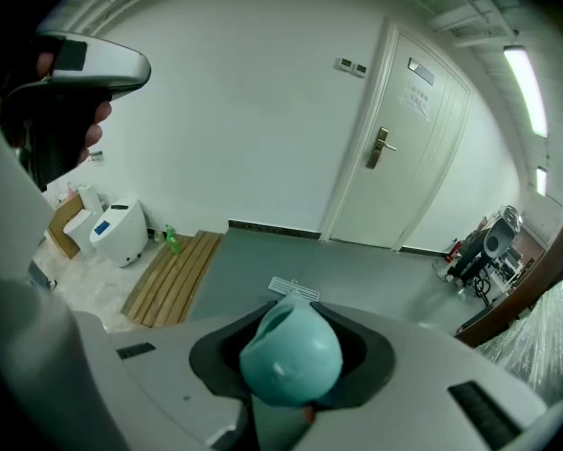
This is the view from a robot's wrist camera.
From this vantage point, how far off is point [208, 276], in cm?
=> 105.2 centimetres
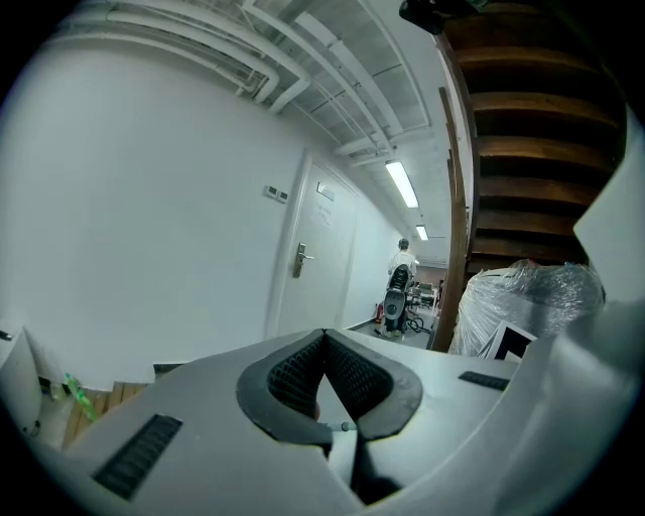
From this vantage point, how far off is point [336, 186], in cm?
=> 193.2 centimetres
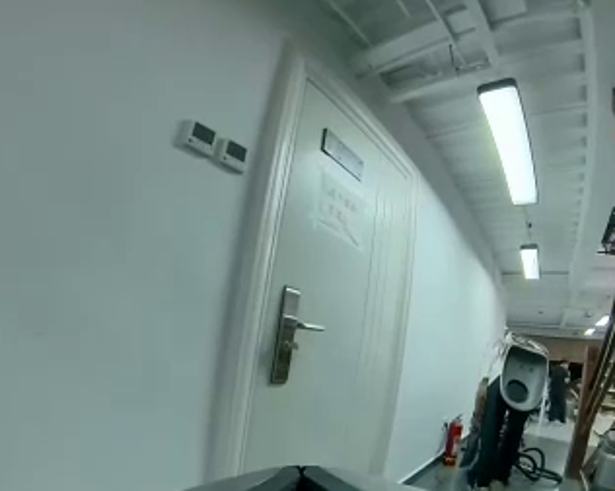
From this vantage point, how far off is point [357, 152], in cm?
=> 156.7 centimetres
